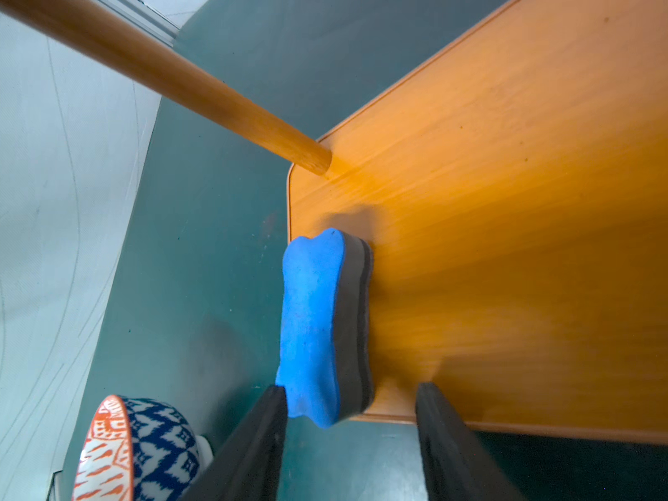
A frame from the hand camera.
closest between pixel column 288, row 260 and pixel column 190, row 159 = pixel column 288, row 260
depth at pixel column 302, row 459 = 14.4 cm
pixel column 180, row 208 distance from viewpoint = 33.2 cm
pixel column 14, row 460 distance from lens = 44.4 cm
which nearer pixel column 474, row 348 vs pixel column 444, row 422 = pixel column 444, row 422
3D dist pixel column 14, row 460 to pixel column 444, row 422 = 68.6 cm
